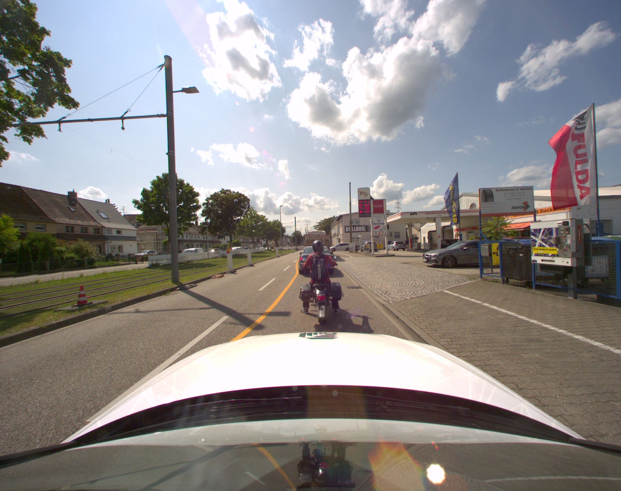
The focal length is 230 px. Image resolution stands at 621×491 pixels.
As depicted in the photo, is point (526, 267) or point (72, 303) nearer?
point (526, 267)

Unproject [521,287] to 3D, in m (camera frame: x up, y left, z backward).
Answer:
(-1.20, -5.79, -6.49)

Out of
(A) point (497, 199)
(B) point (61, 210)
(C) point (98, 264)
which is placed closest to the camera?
(A) point (497, 199)

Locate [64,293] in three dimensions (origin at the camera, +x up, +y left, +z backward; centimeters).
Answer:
(-195, 1004, -931)

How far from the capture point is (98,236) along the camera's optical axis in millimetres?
35626

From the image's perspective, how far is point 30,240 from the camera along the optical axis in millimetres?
22235

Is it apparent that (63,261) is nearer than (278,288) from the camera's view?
No

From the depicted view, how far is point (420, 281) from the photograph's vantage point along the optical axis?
27.4ft

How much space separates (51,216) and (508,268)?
153 ft

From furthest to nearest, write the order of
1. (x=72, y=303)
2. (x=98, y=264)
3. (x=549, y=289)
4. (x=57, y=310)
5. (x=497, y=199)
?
1. (x=98, y=264)
2. (x=497, y=199)
3. (x=72, y=303)
4. (x=549, y=289)
5. (x=57, y=310)

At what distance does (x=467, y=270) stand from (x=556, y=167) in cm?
495

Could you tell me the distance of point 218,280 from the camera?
1134cm

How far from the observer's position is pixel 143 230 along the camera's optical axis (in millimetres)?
48194

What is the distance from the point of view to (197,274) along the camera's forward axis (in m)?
14.5

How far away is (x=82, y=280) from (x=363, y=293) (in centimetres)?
1611

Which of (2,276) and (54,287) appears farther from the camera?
(2,276)

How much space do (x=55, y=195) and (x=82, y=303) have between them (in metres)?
41.9

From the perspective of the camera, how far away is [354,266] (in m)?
15.2

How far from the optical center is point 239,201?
3977 cm

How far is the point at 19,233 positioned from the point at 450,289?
3554 cm

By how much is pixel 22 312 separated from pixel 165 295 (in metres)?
3.24

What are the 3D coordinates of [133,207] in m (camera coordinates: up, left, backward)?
(3.57, 17.90, -22.98)

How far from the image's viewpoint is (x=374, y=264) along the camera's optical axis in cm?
1575
